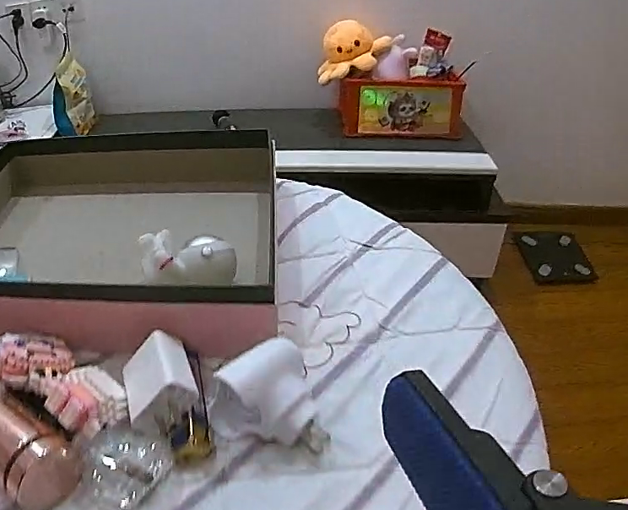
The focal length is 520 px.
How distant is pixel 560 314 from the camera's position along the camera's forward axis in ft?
4.659

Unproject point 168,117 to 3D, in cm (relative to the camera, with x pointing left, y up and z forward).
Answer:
(41.2, 39.9, 143.2)

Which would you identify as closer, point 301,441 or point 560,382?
point 301,441

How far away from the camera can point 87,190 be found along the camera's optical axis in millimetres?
490

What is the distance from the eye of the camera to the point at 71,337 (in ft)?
1.052

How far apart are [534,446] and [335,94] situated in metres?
1.334

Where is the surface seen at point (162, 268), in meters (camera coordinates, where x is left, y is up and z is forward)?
(0.100, -0.009, 0.336)

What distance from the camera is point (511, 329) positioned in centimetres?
136.3

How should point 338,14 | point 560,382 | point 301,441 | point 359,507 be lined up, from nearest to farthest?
1. point 359,507
2. point 301,441
3. point 560,382
4. point 338,14

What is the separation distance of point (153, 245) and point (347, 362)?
0.499ft

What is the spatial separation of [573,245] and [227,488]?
67.79 inches

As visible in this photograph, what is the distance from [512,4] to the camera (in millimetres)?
1361

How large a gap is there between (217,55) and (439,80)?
626mm

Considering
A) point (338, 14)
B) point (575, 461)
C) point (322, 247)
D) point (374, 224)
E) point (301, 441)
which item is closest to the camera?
point (301, 441)

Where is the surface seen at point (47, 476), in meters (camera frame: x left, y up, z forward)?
(0.127, -0.116, 0.221)

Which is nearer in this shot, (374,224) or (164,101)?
(374,224)

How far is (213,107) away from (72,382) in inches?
52.25

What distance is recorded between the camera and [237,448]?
279 millimetres

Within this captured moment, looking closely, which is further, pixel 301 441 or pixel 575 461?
pixel 575 461

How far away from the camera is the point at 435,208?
1.290 m

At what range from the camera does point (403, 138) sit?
1350 millimetres

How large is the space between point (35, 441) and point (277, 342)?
14.2 cm

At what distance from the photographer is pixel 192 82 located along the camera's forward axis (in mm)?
1434
